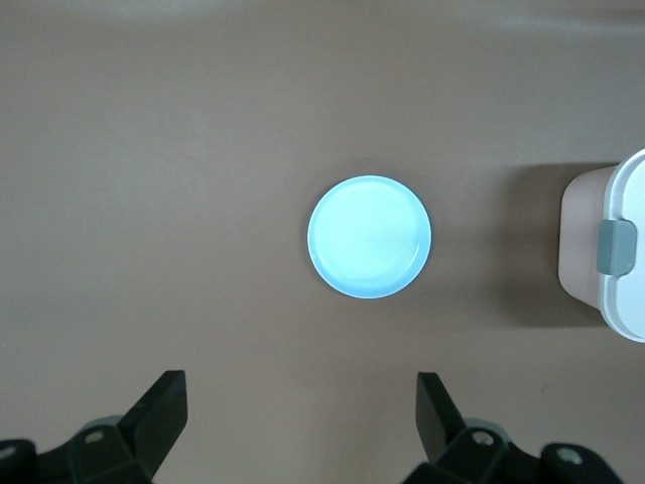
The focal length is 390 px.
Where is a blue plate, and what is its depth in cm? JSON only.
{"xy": [369, 237], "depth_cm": 60.1}
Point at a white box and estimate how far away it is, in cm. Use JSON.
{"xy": [627, 292], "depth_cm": 45.7}
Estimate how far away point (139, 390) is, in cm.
63.8
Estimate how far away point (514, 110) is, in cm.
58.3
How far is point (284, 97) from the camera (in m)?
0.58
